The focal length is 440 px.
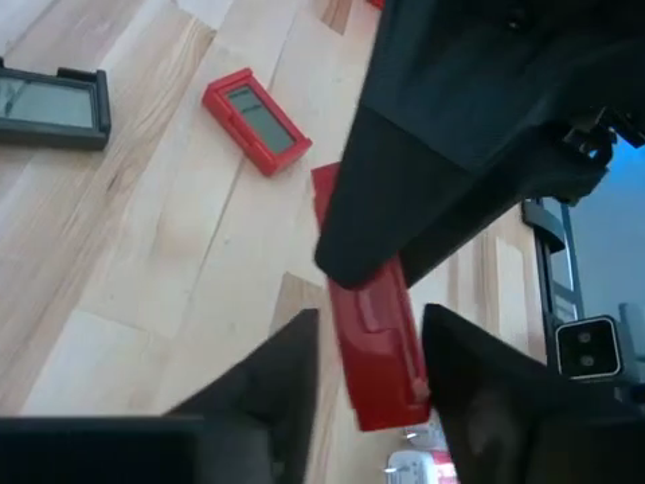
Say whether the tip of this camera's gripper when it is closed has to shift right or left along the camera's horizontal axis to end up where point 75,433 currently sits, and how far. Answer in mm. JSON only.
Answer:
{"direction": "left", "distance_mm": 33}

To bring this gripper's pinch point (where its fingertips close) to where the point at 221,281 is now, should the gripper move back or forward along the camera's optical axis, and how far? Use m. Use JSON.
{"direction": "forward", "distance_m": 0.114}

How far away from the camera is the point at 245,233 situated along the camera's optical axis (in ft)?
0.791

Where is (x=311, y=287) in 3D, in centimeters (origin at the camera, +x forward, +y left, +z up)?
(24.9, 0.6, -2.6)

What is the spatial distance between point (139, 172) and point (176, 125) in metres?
0.039

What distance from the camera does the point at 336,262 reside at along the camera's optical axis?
96mm

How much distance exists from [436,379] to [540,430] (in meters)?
0.039

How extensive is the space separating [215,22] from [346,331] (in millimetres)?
269

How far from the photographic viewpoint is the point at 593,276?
205.6 centimetres

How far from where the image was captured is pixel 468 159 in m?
0.082

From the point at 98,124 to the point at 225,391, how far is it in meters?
0.188

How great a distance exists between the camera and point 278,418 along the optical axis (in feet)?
0.198

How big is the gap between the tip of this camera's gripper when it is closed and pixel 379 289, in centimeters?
1.6

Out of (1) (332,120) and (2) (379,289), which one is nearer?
(2) (379,289)

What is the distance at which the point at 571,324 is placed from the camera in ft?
1.076

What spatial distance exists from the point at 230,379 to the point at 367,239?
0.133 feet

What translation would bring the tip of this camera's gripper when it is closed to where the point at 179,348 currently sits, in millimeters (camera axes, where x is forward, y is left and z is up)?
(91, 78, -29)

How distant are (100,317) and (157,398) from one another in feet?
0.139

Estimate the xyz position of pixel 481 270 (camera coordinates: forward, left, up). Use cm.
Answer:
(33.8, -12.5, -2.3)

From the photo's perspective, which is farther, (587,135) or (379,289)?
(587,135)

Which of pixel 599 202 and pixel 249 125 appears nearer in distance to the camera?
pixel 249 125

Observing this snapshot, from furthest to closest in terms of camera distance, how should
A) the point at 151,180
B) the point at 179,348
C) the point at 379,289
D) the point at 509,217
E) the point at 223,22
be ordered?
the point at 509,217 → the point at 223,22 → the point at 151,180 → the point at 179,348 → the point at 379,289

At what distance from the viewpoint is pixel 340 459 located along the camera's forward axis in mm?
218

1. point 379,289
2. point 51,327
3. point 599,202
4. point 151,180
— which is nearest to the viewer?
point 379,289

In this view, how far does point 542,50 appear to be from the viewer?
2.95 inches

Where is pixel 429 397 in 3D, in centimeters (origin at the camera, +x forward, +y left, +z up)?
(9.3, -2.3, -3.4)

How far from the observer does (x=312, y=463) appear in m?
0.210
